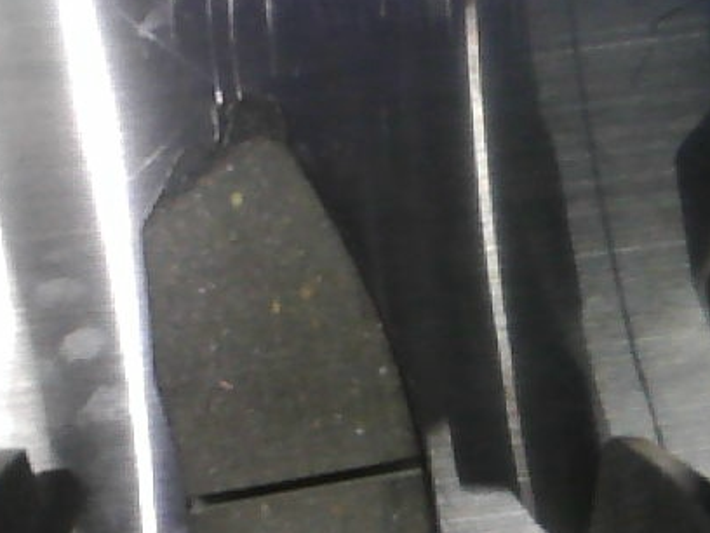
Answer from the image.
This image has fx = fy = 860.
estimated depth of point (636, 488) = 10.5 centimeters.
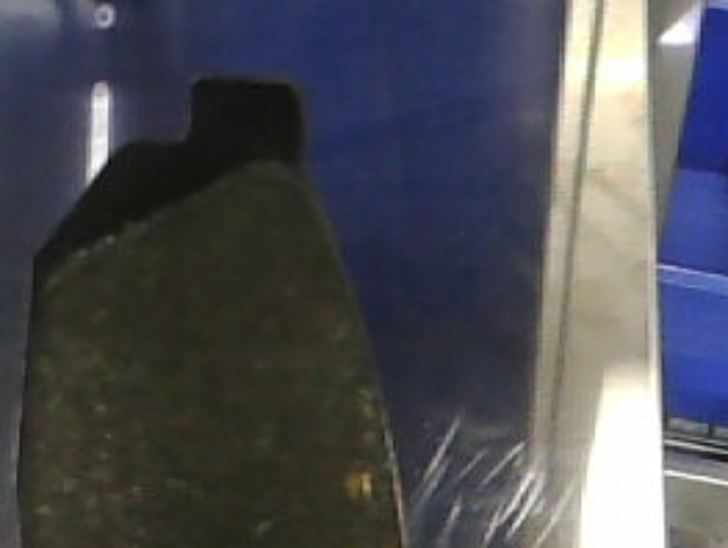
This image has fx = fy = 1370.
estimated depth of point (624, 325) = 46.5 centimeters.
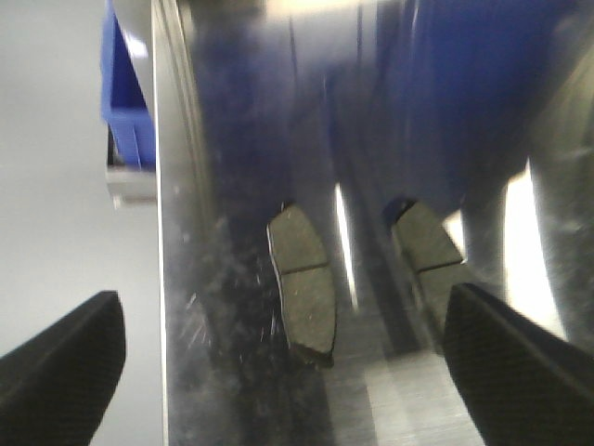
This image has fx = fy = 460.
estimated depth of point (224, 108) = 37.0 centimeters.
